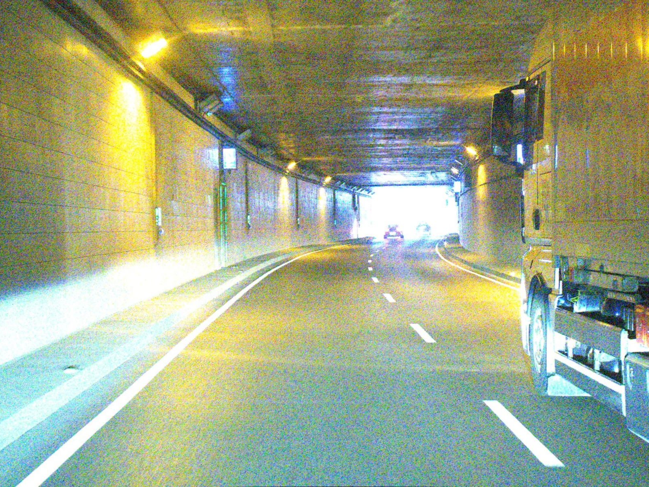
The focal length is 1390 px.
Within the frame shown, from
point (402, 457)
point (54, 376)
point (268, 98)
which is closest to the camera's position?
point (402, 457)

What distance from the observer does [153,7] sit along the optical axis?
64.2ft

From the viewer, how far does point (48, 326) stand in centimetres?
1422

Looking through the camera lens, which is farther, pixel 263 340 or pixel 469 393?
pixel 263 340

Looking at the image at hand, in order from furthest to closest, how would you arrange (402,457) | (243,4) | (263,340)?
(243,4) → (263,340) → (402,457)

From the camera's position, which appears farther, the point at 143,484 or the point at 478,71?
the point at 478,71

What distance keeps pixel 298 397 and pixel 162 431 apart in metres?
2.08

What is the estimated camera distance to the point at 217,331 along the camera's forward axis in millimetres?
18742

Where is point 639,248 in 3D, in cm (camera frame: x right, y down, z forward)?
(197, 3, 868)

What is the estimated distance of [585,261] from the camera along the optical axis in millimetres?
10293

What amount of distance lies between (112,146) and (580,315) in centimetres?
899

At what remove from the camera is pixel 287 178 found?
63.3 metres

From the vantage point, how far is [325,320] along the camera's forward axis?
21.0 metres

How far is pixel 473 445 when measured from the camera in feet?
30.9

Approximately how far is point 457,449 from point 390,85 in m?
23.0

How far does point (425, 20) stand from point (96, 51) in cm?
612

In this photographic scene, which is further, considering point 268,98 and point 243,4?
point 268,98

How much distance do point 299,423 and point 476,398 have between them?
226 cm

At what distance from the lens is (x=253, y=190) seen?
47.3 metres

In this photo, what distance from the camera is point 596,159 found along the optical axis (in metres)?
9.99

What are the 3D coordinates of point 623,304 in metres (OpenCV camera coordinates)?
(2.10, 0.43, 9.77)

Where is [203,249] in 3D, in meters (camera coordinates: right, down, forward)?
(-2.72, 0.14, 31.10)

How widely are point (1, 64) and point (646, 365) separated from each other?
6589mm
